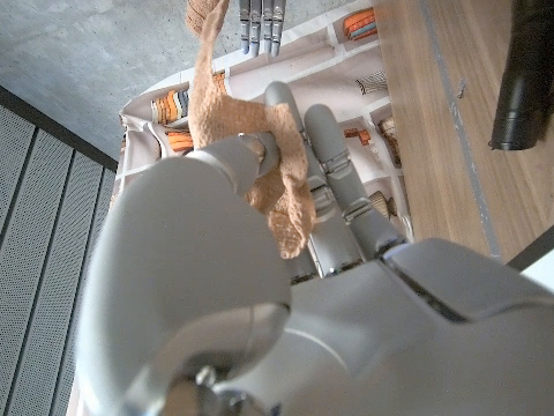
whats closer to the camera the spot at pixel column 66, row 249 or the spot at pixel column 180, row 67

spot at pixel column 180, row 67

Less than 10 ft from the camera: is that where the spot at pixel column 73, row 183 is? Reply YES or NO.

YES

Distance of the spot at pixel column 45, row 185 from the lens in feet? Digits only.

4

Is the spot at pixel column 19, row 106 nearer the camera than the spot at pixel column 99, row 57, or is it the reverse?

spot at pixel column 99, row 57

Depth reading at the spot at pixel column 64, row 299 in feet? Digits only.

4

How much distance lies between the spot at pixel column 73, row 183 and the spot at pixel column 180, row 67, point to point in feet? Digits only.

3

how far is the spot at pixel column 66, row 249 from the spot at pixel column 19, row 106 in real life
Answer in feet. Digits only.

2

